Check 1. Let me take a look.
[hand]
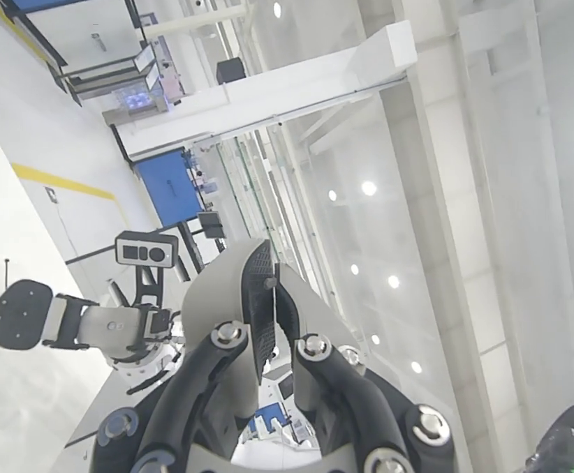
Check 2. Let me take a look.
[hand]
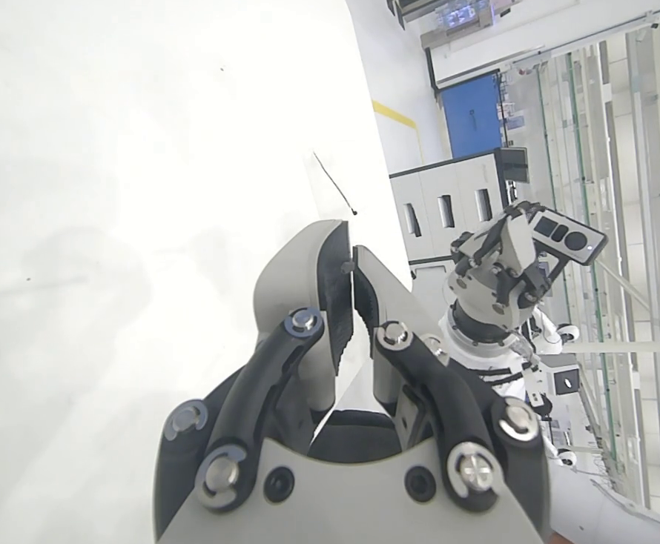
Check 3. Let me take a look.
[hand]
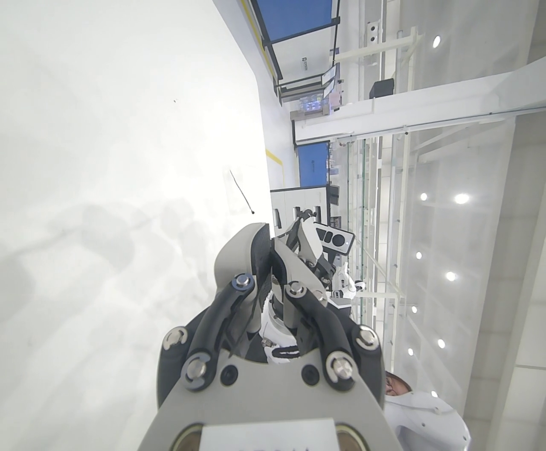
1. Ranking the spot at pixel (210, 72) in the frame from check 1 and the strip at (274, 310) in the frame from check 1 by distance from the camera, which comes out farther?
the spot at pixel (210, 72) in the frame from check 1
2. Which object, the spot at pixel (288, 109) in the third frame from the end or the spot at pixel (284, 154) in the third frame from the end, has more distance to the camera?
the spot at pixel (284, 154) in the third frame from the end
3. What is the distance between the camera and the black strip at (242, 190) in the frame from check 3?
around 0.44 m
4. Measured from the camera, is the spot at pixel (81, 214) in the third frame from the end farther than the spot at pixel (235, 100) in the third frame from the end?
no
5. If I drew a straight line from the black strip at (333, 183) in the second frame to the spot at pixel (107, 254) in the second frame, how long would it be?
around 0.31 m
